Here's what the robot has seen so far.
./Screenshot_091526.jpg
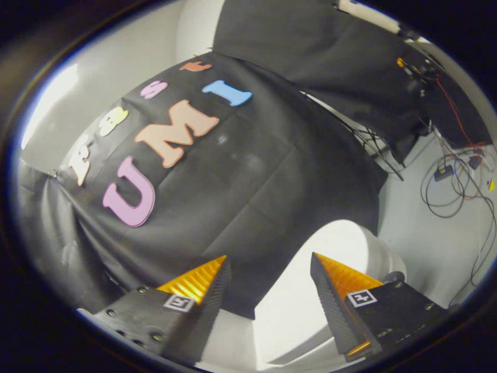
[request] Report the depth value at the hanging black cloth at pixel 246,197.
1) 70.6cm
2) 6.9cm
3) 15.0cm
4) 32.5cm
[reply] 1
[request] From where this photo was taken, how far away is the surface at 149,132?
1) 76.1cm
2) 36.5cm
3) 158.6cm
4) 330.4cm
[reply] 1
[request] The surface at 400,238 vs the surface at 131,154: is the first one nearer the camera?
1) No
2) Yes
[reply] 2
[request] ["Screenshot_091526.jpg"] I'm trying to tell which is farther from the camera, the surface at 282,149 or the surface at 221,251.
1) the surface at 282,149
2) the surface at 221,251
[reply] 1
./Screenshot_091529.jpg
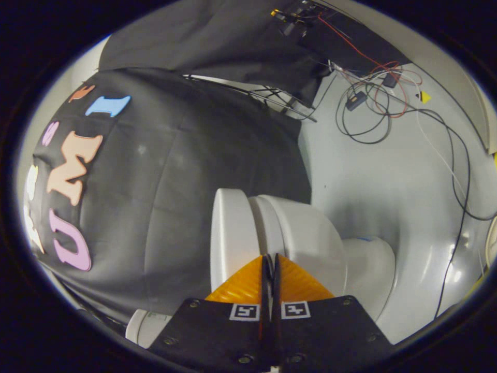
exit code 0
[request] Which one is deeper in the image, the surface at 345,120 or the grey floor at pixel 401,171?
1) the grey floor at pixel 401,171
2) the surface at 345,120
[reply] 2
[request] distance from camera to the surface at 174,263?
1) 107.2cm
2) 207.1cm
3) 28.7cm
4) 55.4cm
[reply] 4
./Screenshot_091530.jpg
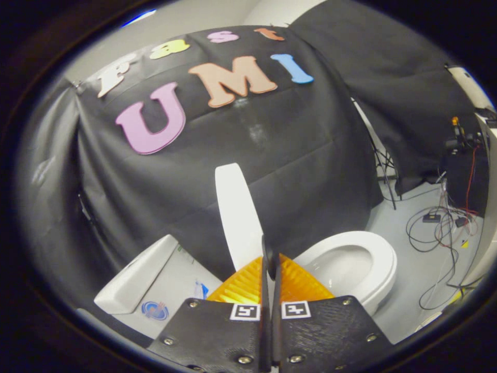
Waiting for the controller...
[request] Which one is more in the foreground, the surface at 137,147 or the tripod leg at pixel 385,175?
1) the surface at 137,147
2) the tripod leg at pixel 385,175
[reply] 1
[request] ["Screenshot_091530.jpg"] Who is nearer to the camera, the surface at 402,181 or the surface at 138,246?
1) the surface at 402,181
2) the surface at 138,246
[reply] 2
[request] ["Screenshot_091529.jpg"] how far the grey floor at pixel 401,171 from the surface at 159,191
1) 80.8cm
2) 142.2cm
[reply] 1
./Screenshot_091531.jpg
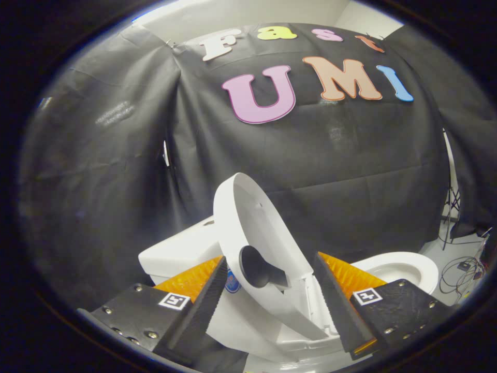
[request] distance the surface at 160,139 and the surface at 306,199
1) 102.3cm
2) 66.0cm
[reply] 2
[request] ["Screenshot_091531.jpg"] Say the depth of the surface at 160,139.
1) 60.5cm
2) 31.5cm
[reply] 1
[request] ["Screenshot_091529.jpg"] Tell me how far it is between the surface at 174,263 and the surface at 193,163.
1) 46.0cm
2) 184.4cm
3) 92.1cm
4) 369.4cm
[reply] 1
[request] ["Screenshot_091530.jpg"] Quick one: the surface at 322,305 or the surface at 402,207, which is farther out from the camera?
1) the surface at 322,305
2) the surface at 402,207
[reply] 2
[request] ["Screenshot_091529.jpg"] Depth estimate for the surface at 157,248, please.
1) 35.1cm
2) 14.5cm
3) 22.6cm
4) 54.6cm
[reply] 4
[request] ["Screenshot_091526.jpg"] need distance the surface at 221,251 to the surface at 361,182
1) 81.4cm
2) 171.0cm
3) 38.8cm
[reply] 1
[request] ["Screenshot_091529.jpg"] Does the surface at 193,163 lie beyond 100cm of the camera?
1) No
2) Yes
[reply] 1
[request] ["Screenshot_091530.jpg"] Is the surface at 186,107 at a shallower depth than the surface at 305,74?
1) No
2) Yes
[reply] 2
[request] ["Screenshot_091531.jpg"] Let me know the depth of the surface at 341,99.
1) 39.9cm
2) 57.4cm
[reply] 2
